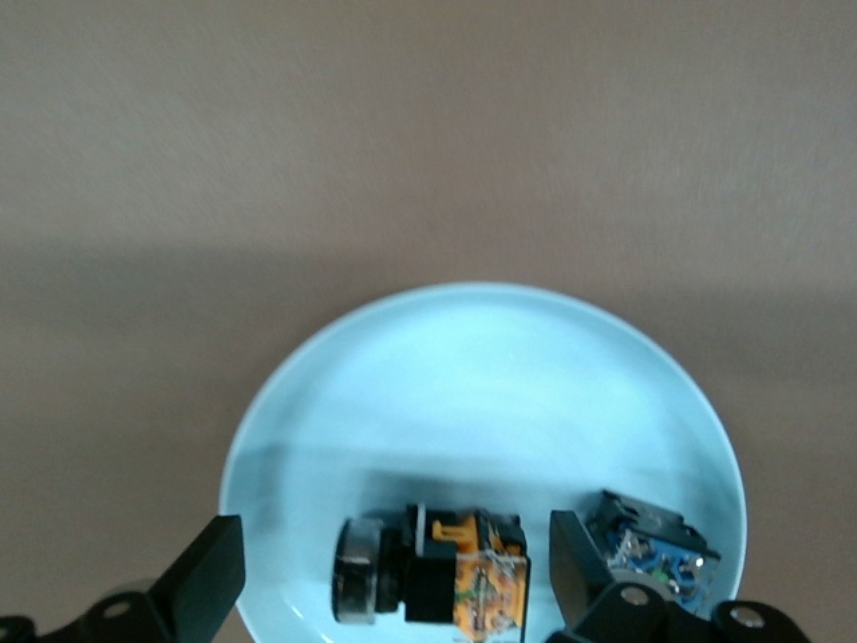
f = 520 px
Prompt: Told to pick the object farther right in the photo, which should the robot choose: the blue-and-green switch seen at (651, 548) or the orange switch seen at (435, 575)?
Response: the blue-and-green switch

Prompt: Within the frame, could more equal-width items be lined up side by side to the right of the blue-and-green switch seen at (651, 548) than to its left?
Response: no

